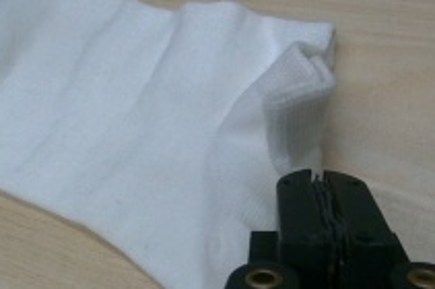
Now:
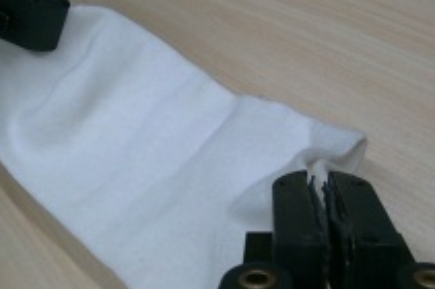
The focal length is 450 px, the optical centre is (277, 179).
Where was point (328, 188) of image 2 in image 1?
on the gripper
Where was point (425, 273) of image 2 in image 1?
on the gripper
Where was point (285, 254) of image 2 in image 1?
on the gripper
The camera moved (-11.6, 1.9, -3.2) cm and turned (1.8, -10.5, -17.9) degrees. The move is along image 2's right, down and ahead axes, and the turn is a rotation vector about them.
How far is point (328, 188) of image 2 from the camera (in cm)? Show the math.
Match in image 1: it moves with the camera, so can't triangulate
Estimated depth ~ 10.3 cm
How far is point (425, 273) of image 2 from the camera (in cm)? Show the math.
Match in image 1: it moves with the camera, so can't triangulate
Estimated depth ~ 7.2 cm
